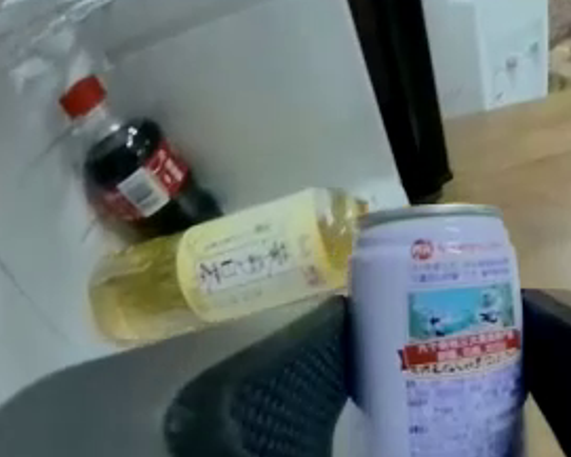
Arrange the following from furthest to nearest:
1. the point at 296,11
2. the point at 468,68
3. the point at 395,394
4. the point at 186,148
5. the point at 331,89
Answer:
the point at 468,68, the point at 186,148, the point at 331,89, the point at 296,11, the point at 395,394

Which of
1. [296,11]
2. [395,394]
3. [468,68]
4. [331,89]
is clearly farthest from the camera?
[468,68]

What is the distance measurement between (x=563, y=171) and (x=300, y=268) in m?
0.28

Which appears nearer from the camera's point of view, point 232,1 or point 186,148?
point 232,1

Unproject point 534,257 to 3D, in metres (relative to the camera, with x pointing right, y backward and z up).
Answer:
(0.194, -0.212, -0.037)

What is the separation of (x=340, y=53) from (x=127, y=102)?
17.6cm

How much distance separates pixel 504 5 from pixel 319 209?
1.988 feet

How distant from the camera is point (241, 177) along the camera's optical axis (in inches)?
11.66

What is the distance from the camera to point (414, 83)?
21.2cm

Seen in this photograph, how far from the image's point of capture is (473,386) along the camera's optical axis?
0.233 feet

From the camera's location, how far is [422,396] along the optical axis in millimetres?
76

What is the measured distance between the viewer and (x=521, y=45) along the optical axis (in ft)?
1.55

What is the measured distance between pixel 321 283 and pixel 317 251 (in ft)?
0.07

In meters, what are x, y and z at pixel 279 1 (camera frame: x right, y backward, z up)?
(-0.015, -0.174, 0.138)

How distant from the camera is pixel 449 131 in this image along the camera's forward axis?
1.168ft

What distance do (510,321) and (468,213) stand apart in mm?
31

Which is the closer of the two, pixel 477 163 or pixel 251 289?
pixel 251 289

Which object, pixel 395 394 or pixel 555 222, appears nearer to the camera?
pixel 395 394

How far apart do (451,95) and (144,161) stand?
0.65 meters

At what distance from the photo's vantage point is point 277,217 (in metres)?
0.19

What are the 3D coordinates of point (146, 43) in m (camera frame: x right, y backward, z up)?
(-0.112, -0.220, 0.125)

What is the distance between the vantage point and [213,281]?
0.20 m

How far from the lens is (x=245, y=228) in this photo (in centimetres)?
19.8
